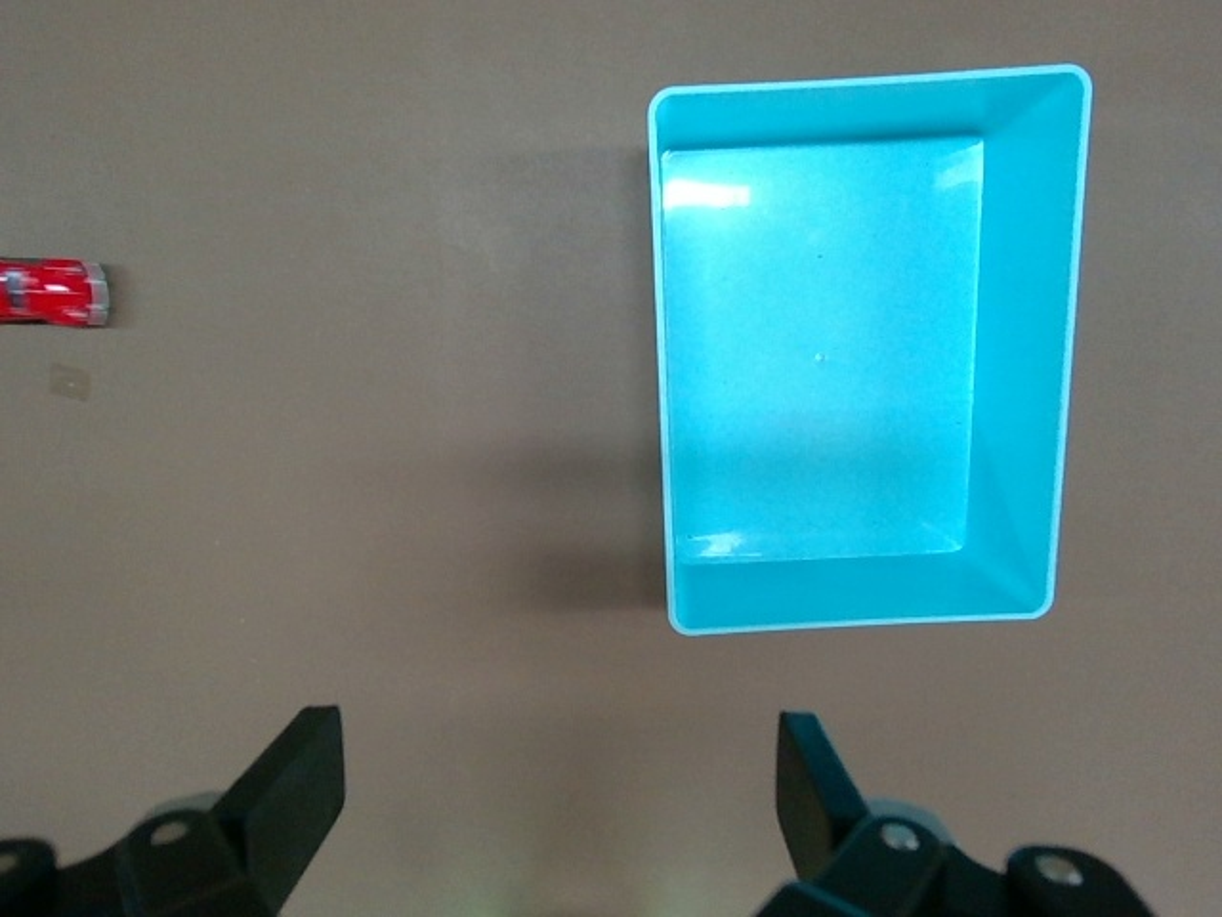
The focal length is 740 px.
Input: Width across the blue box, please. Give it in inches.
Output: 10.1 inches
